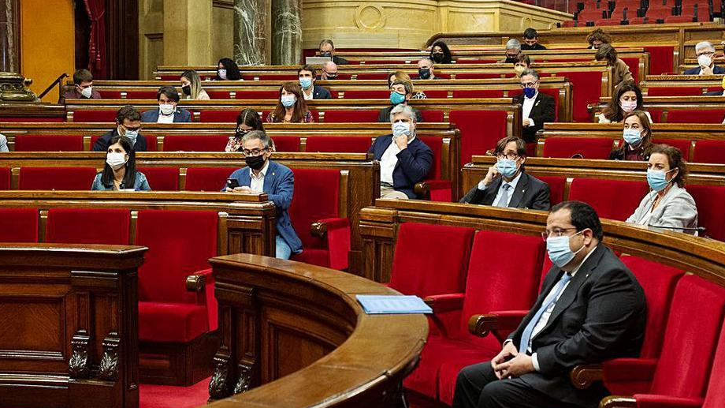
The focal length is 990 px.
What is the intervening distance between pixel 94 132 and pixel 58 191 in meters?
2.29

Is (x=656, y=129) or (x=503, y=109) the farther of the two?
(x=503, y=109)

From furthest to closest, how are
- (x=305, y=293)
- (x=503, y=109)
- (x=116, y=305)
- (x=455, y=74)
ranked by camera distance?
(x=455, y=74)
(x=503, y=109)
(x=116, y=305)
(x=305, y=293)

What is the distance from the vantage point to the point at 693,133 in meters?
5.34

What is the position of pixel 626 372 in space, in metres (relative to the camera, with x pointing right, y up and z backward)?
(0.71, -0.45, -2.65)

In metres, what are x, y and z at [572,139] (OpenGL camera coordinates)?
(1.22, 0.37, -5.70)

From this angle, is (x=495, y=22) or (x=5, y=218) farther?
(x=495, y=22)

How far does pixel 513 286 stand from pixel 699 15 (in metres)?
12.0

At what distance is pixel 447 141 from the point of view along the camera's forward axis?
5940mm

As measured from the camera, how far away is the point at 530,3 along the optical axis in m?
16.1

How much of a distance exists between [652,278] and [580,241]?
0.76ft

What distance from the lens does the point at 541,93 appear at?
693 cm

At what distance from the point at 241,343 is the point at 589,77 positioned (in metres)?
5.40

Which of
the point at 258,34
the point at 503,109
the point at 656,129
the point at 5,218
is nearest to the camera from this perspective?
the point at 5,218

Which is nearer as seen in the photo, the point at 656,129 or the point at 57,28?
the point at 656,129

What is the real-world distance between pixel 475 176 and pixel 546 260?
1833mm

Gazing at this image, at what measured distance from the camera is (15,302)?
12.9 ft

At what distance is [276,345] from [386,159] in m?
2.71

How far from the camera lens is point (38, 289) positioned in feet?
12.7

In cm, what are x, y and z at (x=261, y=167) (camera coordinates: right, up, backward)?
(-51, 18, -502)

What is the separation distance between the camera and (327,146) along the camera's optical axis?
19.9 ft

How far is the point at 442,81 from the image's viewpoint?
7663mm

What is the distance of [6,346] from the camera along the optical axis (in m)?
3.92
